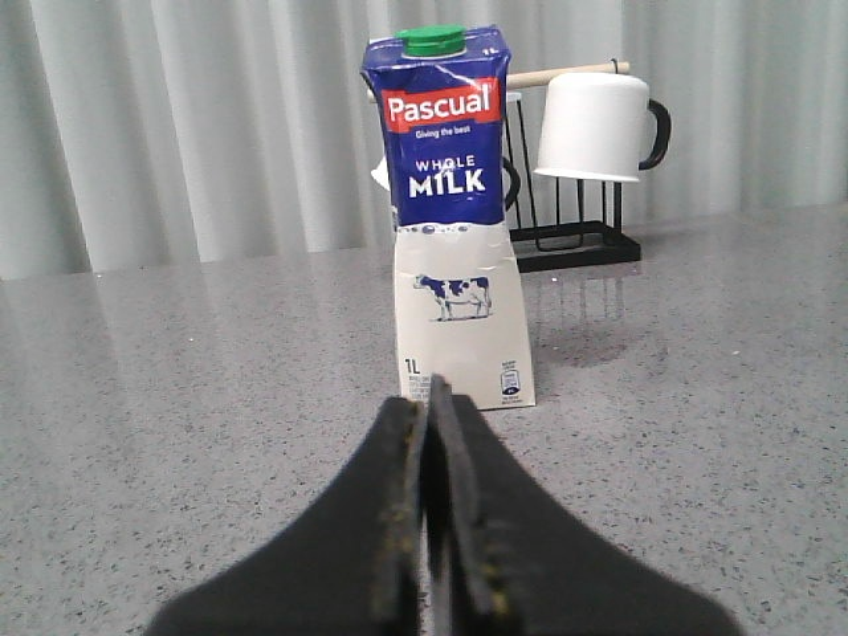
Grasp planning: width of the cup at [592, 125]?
8.6 centimeters
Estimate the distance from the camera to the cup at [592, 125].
55.3 centimeters
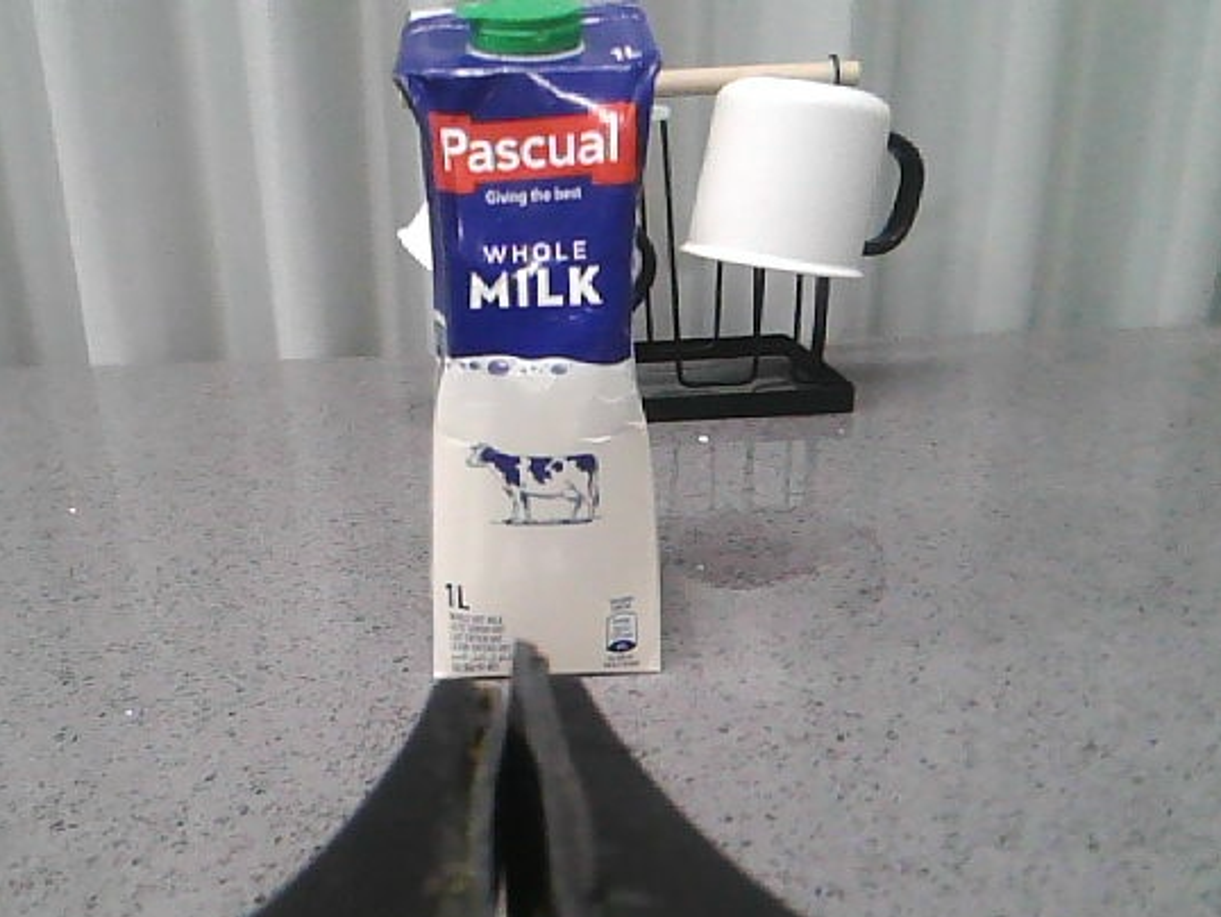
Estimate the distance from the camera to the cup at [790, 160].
54.0 centimeters
